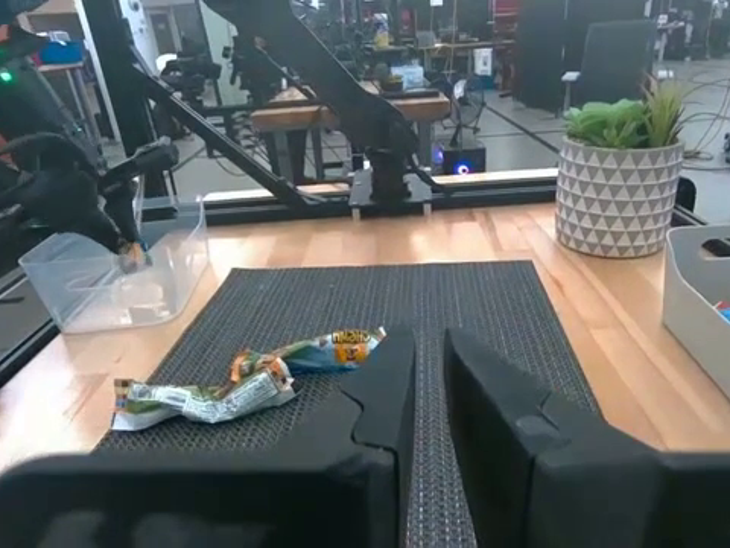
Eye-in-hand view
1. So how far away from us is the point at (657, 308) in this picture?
Approx. 453 millimetres
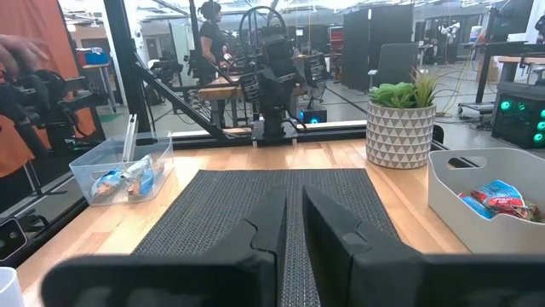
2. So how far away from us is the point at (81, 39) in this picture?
Approx. 3924 millimetres
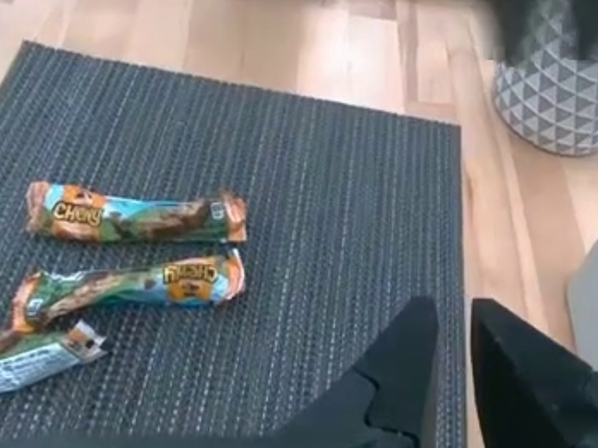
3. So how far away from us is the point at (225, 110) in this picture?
Approx. 467 millimetres
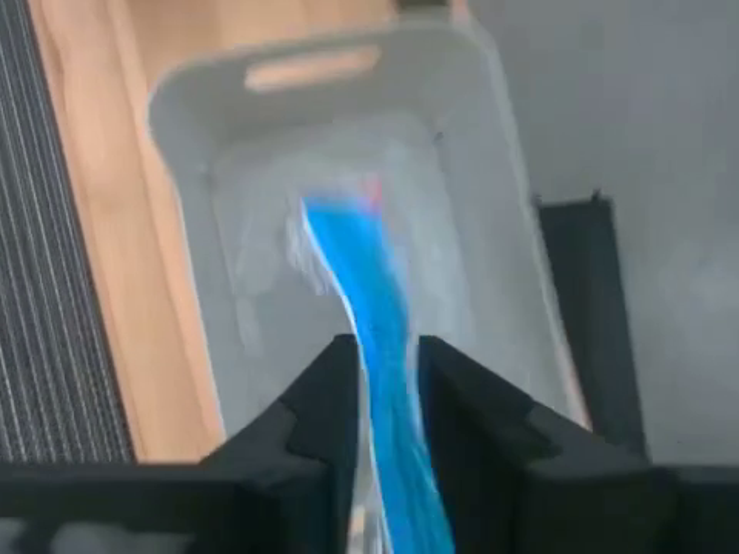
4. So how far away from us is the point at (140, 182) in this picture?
Approx. 262 millimetres
